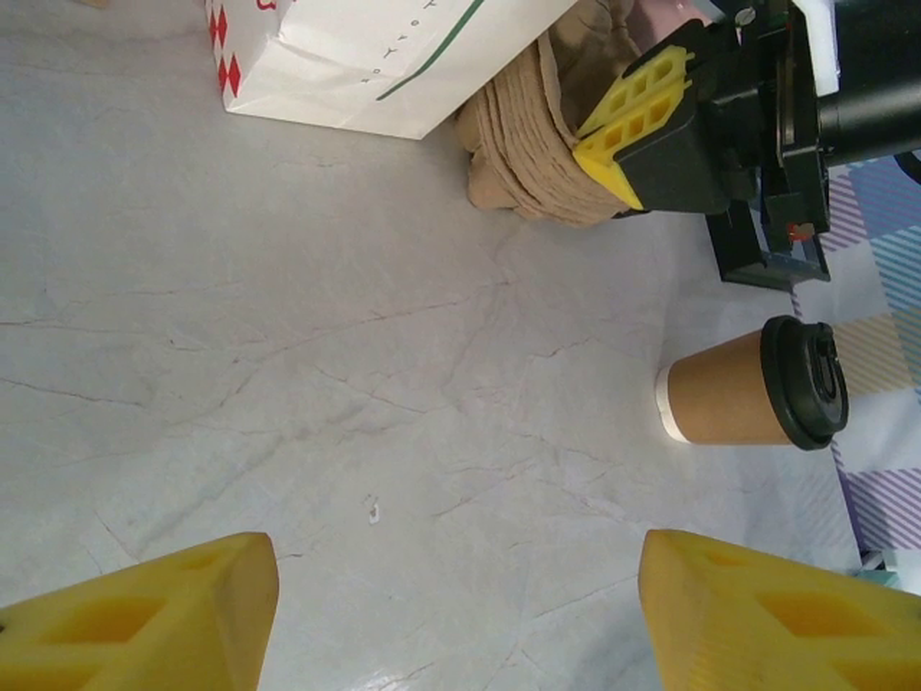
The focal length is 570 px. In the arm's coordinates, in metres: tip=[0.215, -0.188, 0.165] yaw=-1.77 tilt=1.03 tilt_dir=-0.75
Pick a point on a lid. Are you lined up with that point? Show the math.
Lid: at (803, 377)
Spot straight below the gripper: (181, 562)
Offset right in the picture ≈ 0.310 m
Offset up in the picture ≈ 0.102 m
Picture right, in the arm's axes = (cos(yaw), sin(yaw)) = (cos(-1.77), sin(-1.77)) = (-0.198, -0.980)
Picture up, in the arm's axes = (-sin(yaw), cos(yaw)) = (0.980, -0.198)
Move = offset right × picture right + offset up × picture up = 0.310 × (-0.198, -0.980) + 0.102 × (0.980, -0.198) = (0.039, -0.324) m
Target = tip + move = (0.215, -0.188) + (0.039, -0.324) = (0.254, -0.512) m
Distance to move = √(0.039² + (-0.324)²) = 0.326 m
Lined up (within 0.02 m)? 0.326 ≥ 0.02, so no
